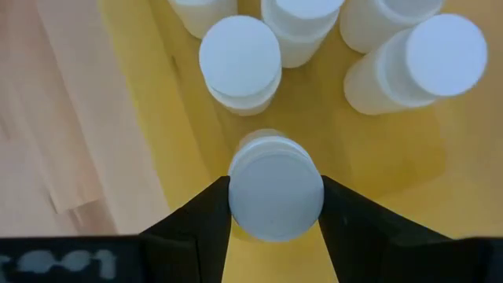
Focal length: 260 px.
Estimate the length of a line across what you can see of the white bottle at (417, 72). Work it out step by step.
Physical span ~ 3.6 cm
Edge pixels: (399, 33), (431, 103)
Span in pixels = sqrt((431 - 399)**2 + (103 - 33)**2) = 77 px
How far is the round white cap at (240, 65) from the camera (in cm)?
11.4
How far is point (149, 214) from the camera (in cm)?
18.4
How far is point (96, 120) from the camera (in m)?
0.18
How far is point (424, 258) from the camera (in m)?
0.05
